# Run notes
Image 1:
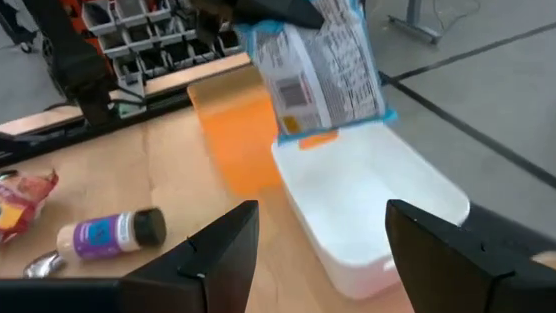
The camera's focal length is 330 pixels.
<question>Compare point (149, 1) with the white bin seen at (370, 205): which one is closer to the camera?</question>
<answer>white bin seen at (370, 205)</answer>
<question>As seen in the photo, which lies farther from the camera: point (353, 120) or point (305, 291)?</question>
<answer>point (305, 291)</answer>
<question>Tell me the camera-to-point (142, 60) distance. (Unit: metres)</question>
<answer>2.11</answer>
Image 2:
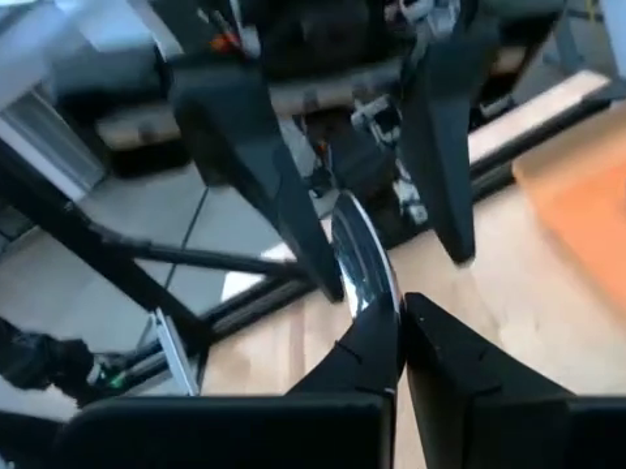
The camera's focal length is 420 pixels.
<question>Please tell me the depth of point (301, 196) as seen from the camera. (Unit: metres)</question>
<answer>0.14</answer>
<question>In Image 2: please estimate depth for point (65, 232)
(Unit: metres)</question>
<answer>0.58</answer>
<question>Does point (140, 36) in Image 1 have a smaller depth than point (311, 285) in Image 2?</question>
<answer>nope</answer>
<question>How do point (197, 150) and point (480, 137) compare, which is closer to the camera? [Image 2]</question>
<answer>point (197, 150)</answer>
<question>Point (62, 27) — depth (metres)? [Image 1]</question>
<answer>0.51</answer>
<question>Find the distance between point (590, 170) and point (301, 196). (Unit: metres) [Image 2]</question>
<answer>0.49</answer>
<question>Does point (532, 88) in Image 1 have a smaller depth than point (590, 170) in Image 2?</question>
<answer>nope</answer>
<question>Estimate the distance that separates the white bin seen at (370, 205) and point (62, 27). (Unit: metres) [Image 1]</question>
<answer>0.53</answer>
